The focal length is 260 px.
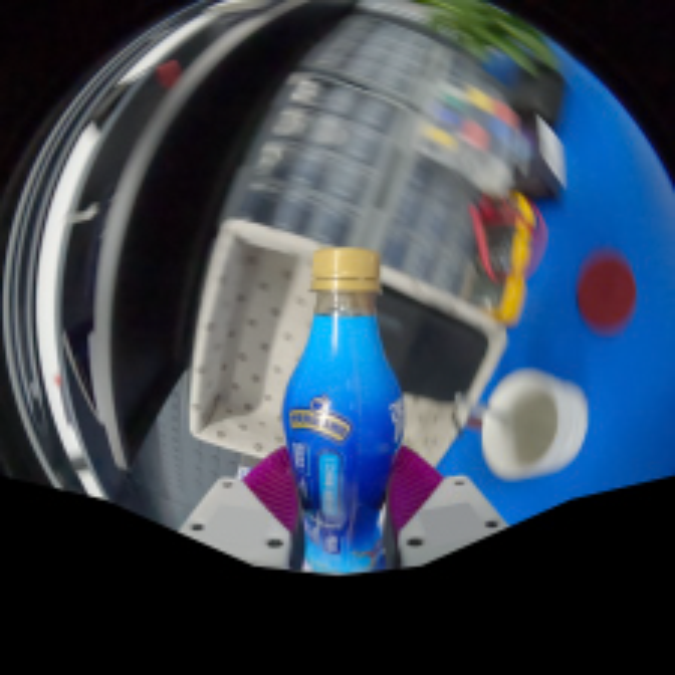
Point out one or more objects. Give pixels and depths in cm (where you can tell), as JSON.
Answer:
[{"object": "white perforated basket", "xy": [257, 332], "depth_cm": 32.2}, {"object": "blue table", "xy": [589, 182]}, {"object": "small white cup", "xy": [531, 426], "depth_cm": 16.8}, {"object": "yellow cap", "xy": [348, 269], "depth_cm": 9.6}, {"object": "blue bottle", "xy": [342, 423], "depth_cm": 9.2}]

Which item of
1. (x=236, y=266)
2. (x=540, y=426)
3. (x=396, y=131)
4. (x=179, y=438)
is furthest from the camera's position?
(x=179, y=438)

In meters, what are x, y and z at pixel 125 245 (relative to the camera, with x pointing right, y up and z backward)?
(-0.196, 0.083, -0.167)

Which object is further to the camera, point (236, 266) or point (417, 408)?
point (417, 408)

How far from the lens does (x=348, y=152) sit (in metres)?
0.290

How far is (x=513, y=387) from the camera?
187mm

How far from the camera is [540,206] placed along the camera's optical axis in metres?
0.253

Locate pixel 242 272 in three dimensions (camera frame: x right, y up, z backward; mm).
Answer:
(-110, 72, -279)

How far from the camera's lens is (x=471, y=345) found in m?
0.298

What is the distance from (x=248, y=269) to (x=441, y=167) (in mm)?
288

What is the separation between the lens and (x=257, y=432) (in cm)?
31.3

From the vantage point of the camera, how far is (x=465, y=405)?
0.673 feet

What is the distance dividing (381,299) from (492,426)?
163 millimetres

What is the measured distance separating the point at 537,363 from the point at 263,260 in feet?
1.142

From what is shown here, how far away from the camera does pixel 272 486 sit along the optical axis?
94 millimetres

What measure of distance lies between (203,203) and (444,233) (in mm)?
376

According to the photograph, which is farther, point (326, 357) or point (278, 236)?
point (278, 236)

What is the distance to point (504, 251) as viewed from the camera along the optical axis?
27.9cm
